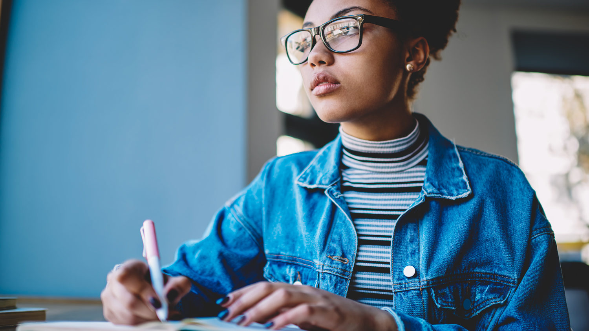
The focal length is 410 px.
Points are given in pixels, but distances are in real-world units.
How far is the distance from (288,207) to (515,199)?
478 millimetres

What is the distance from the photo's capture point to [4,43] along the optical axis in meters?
1.54

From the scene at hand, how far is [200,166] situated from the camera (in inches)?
62.7

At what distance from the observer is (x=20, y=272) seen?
4.71 feet

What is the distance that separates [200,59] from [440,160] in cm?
111

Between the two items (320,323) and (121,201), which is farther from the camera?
(121,201)

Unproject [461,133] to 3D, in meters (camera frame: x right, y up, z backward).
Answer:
(1.28, 0.25, -3.14)

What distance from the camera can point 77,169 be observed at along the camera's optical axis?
1.51 meters

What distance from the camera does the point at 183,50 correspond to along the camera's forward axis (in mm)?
1653

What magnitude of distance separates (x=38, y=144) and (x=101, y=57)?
0.40 meters

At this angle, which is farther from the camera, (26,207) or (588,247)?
(588,247)

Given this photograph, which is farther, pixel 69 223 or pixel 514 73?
pixel 514 73

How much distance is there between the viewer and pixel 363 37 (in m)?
0.83

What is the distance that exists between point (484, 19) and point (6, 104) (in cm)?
333

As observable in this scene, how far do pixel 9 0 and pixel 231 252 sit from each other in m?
1.43

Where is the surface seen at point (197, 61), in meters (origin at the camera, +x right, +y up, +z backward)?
(-0.39, 0.42, -1.66)

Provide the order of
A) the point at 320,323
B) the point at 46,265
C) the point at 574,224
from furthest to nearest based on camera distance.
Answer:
1. the point at 574,224
2. the point at 46,265
3. the point at 320,323

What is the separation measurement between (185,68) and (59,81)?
0.47m

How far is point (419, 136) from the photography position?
3.16ft

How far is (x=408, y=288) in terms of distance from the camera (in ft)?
2.55

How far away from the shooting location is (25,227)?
1460 mm

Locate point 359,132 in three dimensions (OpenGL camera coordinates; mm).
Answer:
(147, 75, -922)

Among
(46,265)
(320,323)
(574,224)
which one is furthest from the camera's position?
(574,224)
